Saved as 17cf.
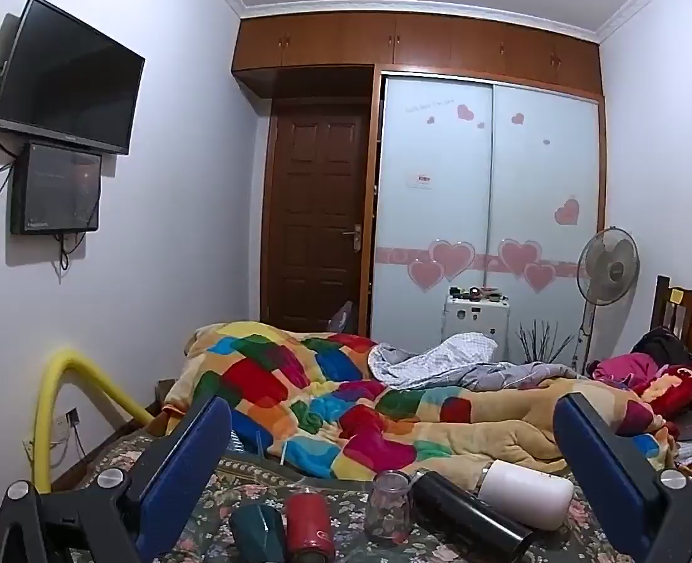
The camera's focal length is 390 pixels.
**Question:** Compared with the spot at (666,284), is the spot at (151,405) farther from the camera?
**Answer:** yep

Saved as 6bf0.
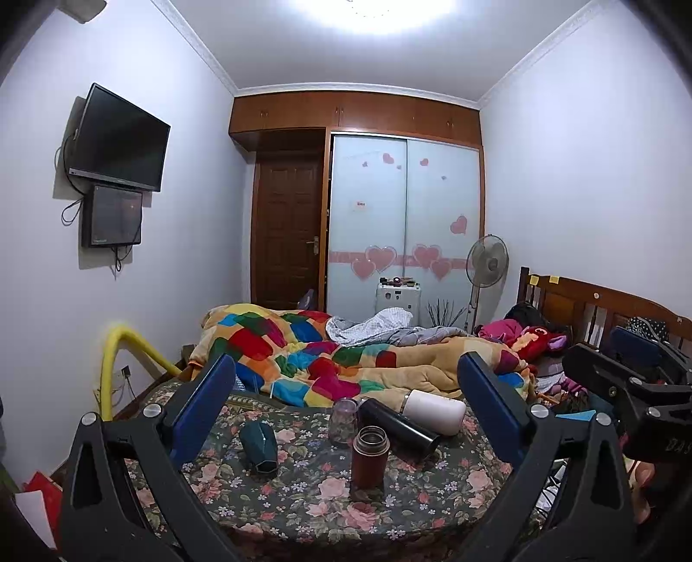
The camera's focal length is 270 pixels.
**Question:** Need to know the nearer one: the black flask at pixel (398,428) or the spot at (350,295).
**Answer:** The closer one is the black flask at pixel (398,428).

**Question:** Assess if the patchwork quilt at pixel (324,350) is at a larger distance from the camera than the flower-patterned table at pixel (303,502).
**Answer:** yep

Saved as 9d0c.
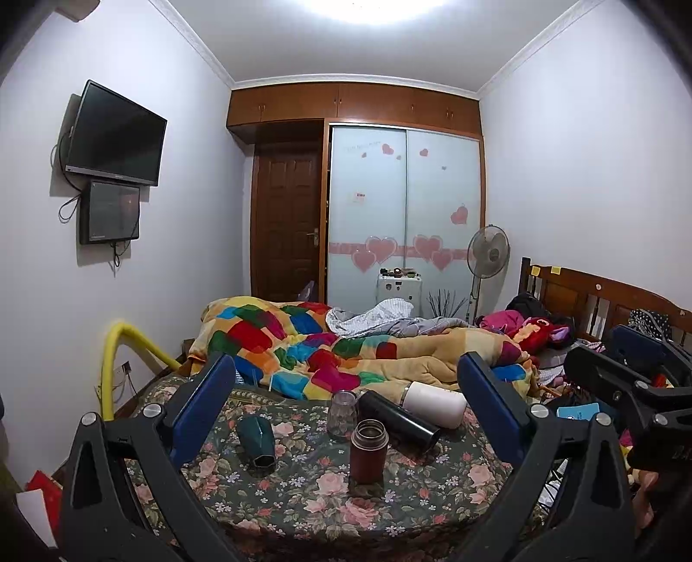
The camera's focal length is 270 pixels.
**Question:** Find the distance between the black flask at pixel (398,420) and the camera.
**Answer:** Estimated at 0.46 m.

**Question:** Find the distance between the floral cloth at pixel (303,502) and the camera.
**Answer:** About 0.32 m from the camera.

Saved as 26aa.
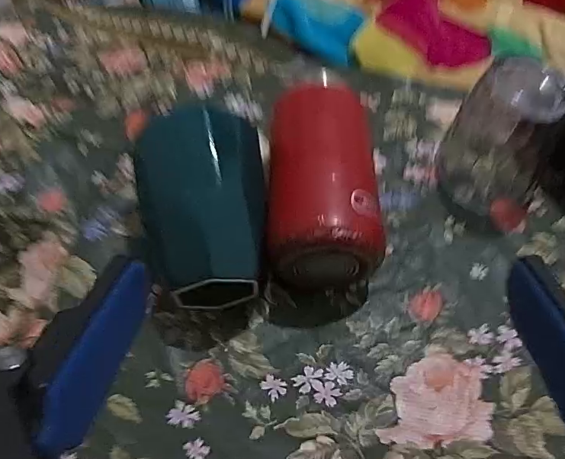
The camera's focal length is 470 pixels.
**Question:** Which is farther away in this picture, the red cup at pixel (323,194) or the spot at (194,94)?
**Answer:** The spot at (194,94) is further.

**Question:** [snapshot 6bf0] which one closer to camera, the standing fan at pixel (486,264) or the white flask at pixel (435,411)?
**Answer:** The white flask is nearer.

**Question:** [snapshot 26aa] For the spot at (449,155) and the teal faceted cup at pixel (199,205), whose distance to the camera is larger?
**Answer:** The spot at (449,155) is more distant.

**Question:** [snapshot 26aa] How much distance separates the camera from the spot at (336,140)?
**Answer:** Somewhere near 0.24 m.

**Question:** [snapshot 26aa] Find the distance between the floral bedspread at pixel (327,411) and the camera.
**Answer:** About 0.22 m from the camera.

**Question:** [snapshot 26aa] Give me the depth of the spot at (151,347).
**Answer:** The camera is 0.24 m from the spot at (151,347).

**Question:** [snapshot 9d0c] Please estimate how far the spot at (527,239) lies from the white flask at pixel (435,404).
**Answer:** Close to 1.70 m.

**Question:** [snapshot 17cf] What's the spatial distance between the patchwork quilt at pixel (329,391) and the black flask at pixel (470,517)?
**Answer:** roughly 0.74 m

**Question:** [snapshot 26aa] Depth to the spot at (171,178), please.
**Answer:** Its depth is about 0.22 m.

